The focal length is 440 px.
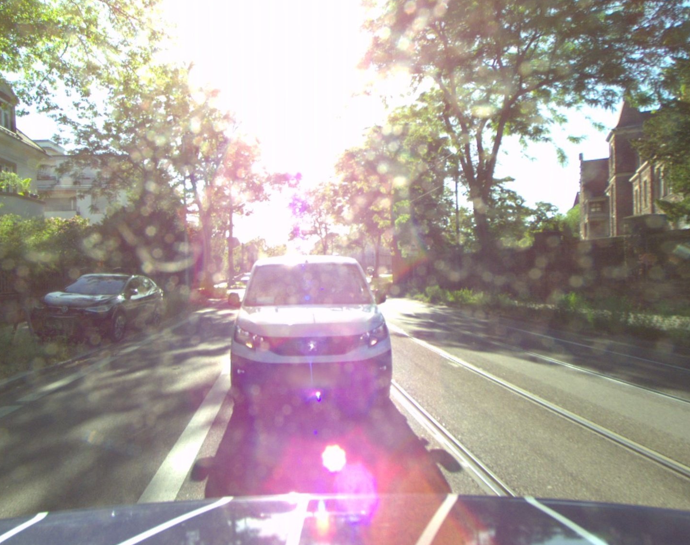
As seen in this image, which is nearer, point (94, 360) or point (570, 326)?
point (94, 360)

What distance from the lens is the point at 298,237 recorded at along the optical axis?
72.2m

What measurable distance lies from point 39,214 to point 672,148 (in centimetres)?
2630

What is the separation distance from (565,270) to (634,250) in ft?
10.9

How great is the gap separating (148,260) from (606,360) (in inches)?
975

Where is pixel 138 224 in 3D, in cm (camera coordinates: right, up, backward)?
(-1323, 303, -2656)

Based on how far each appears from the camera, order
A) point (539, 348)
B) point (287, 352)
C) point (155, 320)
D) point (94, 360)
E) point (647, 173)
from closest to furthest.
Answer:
point (287, 352) → point (94, 360) → point (539, 348) → point (155, 320) → point (647, 173)

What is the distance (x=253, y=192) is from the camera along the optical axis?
37.9m

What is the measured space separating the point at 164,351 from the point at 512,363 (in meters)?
7.12

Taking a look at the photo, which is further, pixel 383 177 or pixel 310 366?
pixel 383 177

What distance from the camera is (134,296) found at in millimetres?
10600

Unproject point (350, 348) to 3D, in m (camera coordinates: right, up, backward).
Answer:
(0.02, -0.75, -4.35)

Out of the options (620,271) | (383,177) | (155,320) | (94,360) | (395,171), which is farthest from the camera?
(383,177)

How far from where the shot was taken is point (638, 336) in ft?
30.1

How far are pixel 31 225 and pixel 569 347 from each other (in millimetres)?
22115

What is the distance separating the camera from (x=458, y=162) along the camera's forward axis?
1583 cm

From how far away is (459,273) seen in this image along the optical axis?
26199 millimetres

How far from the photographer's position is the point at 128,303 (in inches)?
414

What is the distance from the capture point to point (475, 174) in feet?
49.7

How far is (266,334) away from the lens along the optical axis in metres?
4.52

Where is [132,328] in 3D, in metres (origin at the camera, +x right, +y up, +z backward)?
(-5.40, -1.39, -10.51)

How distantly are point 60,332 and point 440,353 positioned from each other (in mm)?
7957

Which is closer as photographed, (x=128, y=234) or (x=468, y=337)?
(x=468, y=337)
